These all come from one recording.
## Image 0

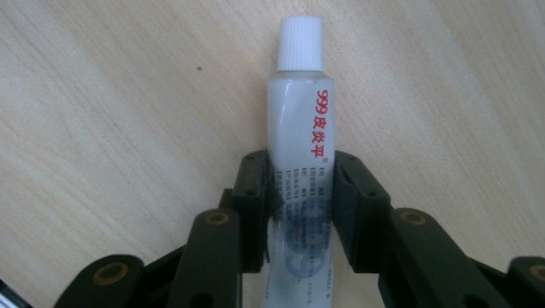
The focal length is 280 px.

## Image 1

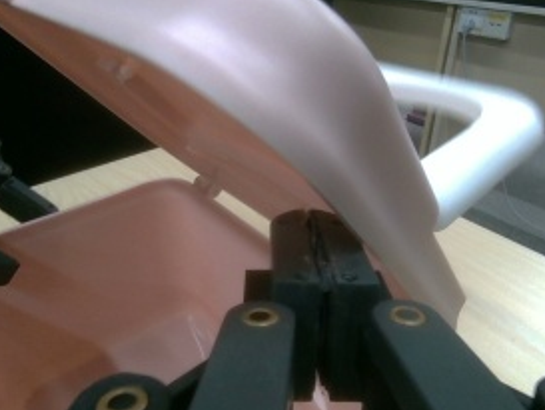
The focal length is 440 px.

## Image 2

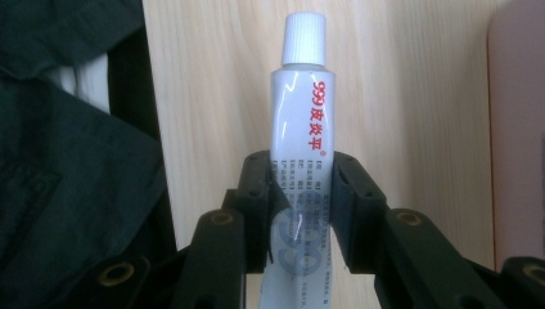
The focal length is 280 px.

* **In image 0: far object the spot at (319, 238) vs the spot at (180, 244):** The spot at (180, 244)
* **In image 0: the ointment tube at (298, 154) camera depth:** 78 mm
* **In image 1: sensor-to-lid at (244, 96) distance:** 78 mm
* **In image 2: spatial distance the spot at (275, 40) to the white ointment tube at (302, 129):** 77 mm
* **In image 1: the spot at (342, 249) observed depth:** 91 mm
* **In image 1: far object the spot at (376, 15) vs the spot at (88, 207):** The spot at (376, 15)
